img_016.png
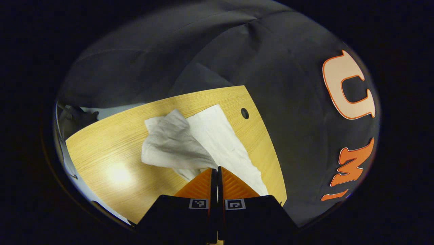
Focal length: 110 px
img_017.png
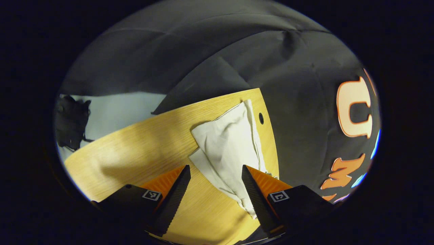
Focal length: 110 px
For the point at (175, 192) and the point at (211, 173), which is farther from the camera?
point at (211, 173)
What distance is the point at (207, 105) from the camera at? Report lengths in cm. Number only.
25.6
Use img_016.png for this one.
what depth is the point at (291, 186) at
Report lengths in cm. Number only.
47.2
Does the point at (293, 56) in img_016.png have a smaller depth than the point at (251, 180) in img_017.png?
Nope
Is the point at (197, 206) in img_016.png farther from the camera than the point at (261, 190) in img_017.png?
Nope
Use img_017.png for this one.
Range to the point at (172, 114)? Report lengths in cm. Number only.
18.8
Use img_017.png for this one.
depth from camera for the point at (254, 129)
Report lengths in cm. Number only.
35.4
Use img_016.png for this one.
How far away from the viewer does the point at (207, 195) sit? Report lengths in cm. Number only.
7.6
